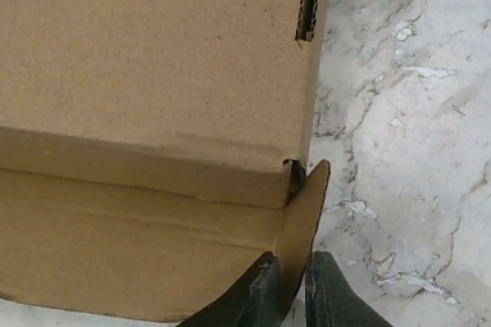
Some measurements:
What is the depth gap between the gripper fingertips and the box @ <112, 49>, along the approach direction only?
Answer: 3 centimetres
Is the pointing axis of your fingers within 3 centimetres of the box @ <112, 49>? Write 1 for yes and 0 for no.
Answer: 0
